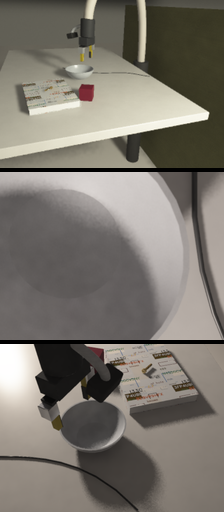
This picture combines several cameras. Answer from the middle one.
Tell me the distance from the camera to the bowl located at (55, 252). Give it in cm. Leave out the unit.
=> 17.5
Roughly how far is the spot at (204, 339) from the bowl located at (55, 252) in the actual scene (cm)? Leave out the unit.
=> 11.8
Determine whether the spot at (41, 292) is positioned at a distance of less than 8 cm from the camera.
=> No.
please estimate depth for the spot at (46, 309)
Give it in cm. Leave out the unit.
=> 18.0
